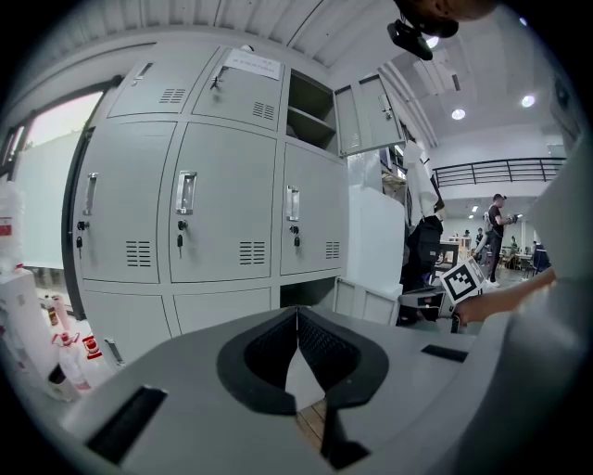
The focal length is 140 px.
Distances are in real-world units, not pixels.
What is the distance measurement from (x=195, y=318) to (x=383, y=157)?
7.541ft

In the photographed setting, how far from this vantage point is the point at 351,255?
1.786 feet

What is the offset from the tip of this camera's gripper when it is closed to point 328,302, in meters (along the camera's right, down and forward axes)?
(0.152, 0.255, 0.521)

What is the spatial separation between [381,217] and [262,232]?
537 mm

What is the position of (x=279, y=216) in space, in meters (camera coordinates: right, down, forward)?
(-0.046, -0.065, 0.401)

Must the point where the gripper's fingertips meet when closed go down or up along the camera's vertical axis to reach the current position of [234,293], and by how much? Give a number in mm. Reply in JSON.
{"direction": "down", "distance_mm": 94}

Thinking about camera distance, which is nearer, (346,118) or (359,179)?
(346,118)

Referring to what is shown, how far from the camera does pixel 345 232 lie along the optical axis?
539 millimetres

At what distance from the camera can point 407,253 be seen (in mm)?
911

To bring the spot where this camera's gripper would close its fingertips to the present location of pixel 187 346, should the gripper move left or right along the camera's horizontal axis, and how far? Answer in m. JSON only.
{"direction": "left", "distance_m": 0.062}

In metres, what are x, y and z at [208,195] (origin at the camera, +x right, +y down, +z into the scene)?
(-0.213, -0.108, 0.306)

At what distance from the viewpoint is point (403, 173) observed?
2639 mm

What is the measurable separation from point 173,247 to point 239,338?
332mm

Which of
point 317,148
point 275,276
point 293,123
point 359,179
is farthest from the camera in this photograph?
point 359,179

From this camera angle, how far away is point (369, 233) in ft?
1.773

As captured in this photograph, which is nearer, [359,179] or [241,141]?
[241,141]

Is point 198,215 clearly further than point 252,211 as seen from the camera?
No

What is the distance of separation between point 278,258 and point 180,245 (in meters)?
0.255

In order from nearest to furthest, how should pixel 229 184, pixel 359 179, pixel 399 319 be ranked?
1. pixel 229 184
2. pixel 359 179
3. pixel 399 319

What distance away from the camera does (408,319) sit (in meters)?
1.059

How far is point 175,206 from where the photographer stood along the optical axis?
0.879ft

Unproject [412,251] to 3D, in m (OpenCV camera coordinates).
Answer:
(0.941, 0.103, 0.927)

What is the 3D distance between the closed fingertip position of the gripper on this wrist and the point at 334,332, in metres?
0.043

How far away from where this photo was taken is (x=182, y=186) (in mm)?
273

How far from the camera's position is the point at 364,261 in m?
0.535

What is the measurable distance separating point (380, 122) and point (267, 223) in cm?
57.2

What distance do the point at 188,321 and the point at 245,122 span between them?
1.896 feet
